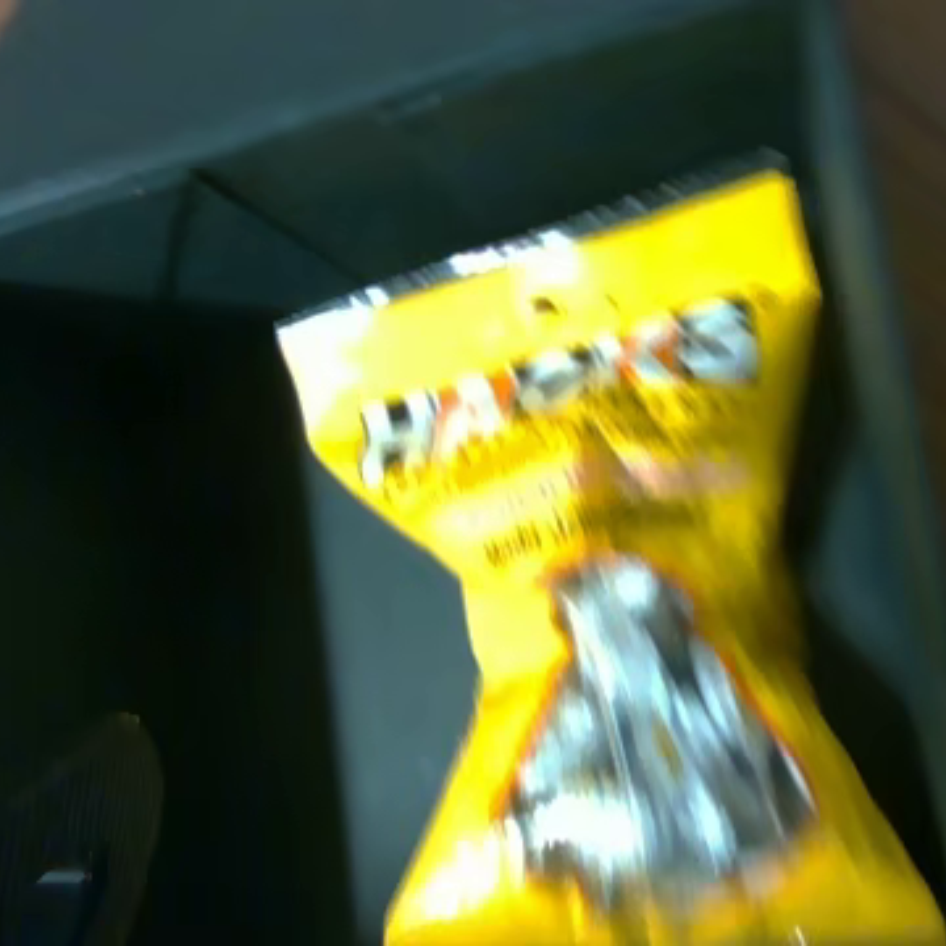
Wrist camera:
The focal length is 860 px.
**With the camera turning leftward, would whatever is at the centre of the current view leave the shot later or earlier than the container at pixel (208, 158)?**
earlier

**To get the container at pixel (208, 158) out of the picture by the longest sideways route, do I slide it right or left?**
right

